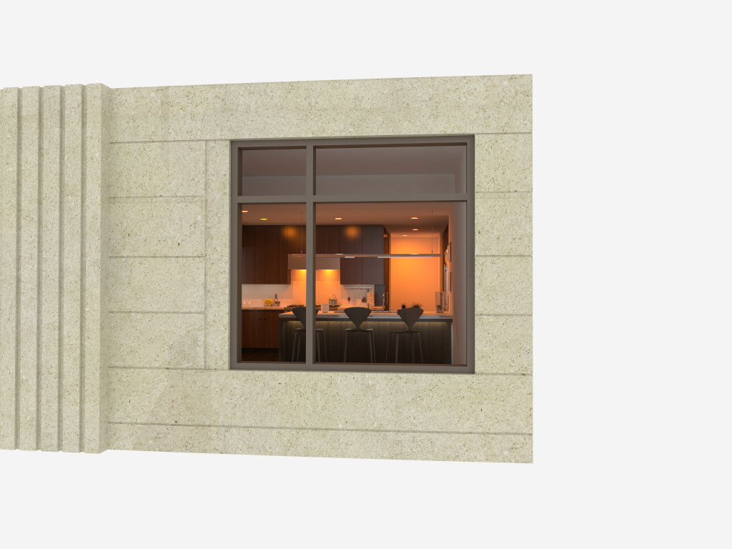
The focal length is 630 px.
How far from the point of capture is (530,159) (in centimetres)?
574

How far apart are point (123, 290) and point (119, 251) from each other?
378mm

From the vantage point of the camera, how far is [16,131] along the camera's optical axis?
20.2ft

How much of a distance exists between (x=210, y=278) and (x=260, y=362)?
939mm

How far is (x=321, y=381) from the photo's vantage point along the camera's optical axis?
19.4 feet

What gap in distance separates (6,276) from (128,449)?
2.05 metres

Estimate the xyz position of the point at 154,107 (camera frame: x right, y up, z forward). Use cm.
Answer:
(-205, 161, 613)

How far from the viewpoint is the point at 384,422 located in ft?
19.1

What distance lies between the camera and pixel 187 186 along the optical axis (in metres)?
6.08

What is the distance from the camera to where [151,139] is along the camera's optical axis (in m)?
6.13

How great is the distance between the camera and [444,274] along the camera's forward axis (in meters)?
12.3

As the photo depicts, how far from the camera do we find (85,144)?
20.0ft

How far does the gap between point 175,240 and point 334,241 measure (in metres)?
6.94

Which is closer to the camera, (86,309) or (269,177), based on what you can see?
(86,309)

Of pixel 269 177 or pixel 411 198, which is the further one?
pixel 269 177

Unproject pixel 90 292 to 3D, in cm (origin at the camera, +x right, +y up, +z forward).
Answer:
(-262, -17, 603)

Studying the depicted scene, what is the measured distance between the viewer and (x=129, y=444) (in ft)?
20.1

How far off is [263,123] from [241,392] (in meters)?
2.55

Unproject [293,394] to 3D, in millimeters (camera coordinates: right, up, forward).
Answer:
(-679, -1120, 5931)

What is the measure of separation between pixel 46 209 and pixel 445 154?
14.7 ft

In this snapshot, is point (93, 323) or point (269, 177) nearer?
point (93, 323)
